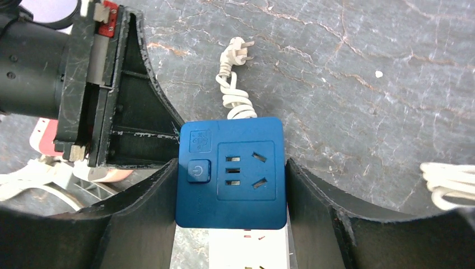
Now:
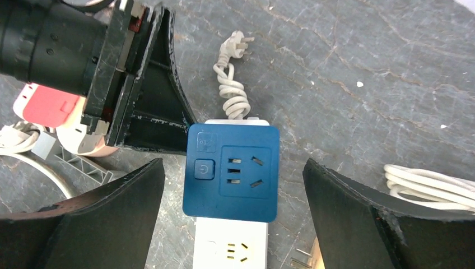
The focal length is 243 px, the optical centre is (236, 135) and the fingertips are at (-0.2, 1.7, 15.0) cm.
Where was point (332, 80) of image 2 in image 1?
[346, 74]
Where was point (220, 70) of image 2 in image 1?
[222, 80]
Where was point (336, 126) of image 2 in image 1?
[356, 125]
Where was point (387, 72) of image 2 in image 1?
[411, 56]
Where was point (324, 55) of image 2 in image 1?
[334, 48]
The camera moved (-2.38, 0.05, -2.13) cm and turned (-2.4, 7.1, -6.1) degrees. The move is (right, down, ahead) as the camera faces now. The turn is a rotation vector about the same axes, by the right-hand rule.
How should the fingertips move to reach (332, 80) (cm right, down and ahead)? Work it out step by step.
In image 1: (346, 74)
Lens distortion: small
Without the rotation = (346, 74) rotated by (2.4, -7.1, 6.1) degrees = (318, 76)
Disparity in x = 318 - 332 = -14 px
Pixels from centre = 318 - 236 = 82 px
Depth = (focal length * move right - pixels from centre * move ahead) / disparity = (243 * (-2.38) - 82 * (-2.13)) / (-14) = (-578.34 - (-174.66)) / (-14) = -403.68 / (-14) = 28.8 cm
Right of the camera = (x - centre x) * depth / focal length = (332 - 236) * 28.8 / 243 = 11.4 cm
Down from the camera = (y - centre y) * depth / focal length = (80 - 135) * 28.8 / 243 = -6.5 cm
From the fingertips = (right, down, depth) - fingertips = (11.4, -6.5, 28.8) - (-0.2, 1.7, 15.0) = (11.6, -8.2, 13.8) cm
Between the fingers? no
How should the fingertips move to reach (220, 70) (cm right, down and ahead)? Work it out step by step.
In image 1: (222, 80)
Lens distortion: small
Without the rotation = (222, 80) rotated by (2.4, -7.1, 6.1) degrees = (198, 66)
Disparity in x = 198 - 220 = -22 px
Pixels from centre = 198 - 236 = -38 px
Depth = (focal length * move right - pixels from centre * move ahead) / disparity = (243 * (-2.38) - (-38) * (-2.13)) / (-22) = (-578.34 - 80.94) / (-22) = -659.28 / (-22) = 30.0 cm
Right of the camera = (x - centre x) * depth / focal length = (220 - 236) * 30.0 / 243 = -2.0 cm
Down from the camera = (y - centre y) * depth / focal length = (70 - 135) * 30.0 / 243 = -8.0 cm
From the fingertips = (right, down, depth) - fingertips = (-2.0, -8.0, 30.0) - (-0.2, 1.7, 15.0) = (-1.8, -9.7, 15.0) cm
Between the fingers? no
